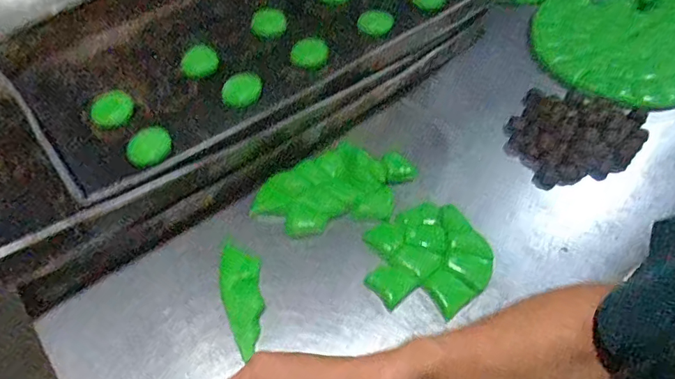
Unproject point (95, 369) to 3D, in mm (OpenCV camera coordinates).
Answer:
(-266, 198, 520)

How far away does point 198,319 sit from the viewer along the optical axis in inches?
21.63

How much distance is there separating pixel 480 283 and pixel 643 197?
28.8 centimetres

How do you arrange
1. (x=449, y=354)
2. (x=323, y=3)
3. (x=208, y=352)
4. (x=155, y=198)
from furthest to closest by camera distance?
(x=323, y=3)
(x=155, y=198)
(x=208, y=352)
(x=449, y=354)

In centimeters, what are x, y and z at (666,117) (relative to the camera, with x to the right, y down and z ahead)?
(52.6, -11.5, 75.7)

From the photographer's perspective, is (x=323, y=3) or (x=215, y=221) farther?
(x=323, y=3)

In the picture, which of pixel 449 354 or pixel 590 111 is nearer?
pixel 449 354

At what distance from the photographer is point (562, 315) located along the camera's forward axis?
37.2 cm

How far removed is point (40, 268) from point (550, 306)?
1.716 ft

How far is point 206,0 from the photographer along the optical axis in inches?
27.77

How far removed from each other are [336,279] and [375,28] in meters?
0.375

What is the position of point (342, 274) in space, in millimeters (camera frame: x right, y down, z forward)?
(6, 106, 588)

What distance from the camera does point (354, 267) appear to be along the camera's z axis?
59.0cm

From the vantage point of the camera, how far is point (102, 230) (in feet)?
1.866

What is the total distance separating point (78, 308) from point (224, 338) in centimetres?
17.1

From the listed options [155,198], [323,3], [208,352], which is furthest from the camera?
[323,3]

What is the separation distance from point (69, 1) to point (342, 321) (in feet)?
1.934

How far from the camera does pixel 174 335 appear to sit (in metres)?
0.543

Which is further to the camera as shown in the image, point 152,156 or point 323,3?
point 323,3

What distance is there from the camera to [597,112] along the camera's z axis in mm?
712

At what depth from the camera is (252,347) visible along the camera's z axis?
532mm

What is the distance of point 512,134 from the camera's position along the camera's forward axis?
74.4 centimetres

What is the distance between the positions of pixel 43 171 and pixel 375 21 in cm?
49.0
